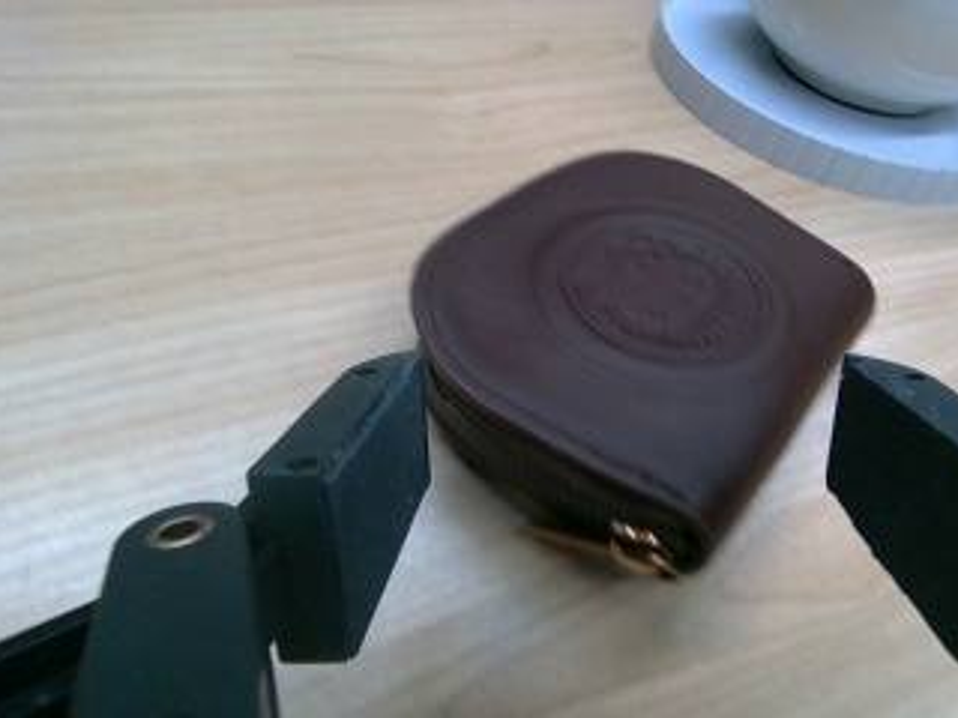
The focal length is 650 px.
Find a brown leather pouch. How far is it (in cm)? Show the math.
Pixel: (642, 318)
Opposite edges: (446, 237), (776, 450)
Size in pixels = √((776 - 446)² + (450 - 237)²) = 393 px
Real size ≈ 8.3 cm
Distance from the camera = focal length × real size / size in pixels = 650 × 8.3 / 393 = 13.7 cm
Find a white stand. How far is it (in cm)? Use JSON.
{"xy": [944, 157], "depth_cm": 24.0}
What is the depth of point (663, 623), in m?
0.13
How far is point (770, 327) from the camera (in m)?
0.15
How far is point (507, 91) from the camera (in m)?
0.24
